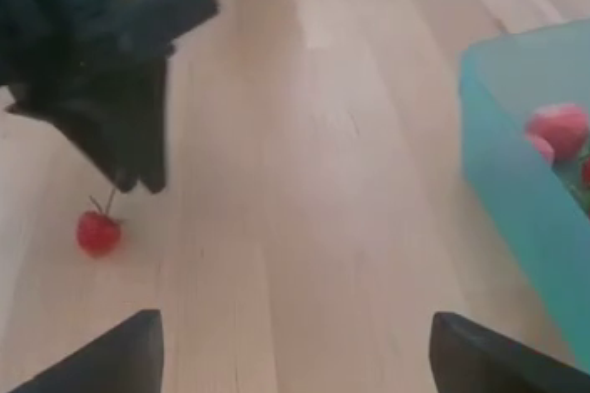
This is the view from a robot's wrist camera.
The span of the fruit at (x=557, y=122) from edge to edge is 3.0 cm.
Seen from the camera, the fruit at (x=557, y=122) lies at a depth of 28.9 cm.
